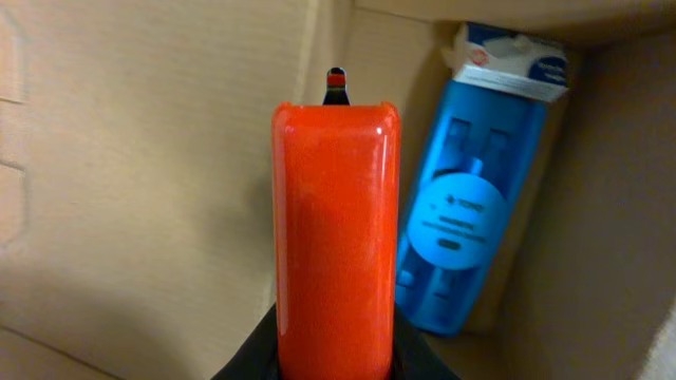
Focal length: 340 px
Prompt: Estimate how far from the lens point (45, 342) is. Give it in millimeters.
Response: Point (45, 342) sits about 150 millimeters away.

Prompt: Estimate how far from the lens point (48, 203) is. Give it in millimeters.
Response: Point (48, 203) sits about 136 millimeters away.

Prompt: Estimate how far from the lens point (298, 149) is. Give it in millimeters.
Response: Point (298, 149) sits about 55 millimeters away.

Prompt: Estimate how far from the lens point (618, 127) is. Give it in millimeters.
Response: Point (618, 127) sits about 147 millimeters away.

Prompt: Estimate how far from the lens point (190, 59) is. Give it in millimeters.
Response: Point (190, 59) sits about 110 millimeters away.

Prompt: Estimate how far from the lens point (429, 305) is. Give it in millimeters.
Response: Point (429, 305) sits about 203 millimeters away.

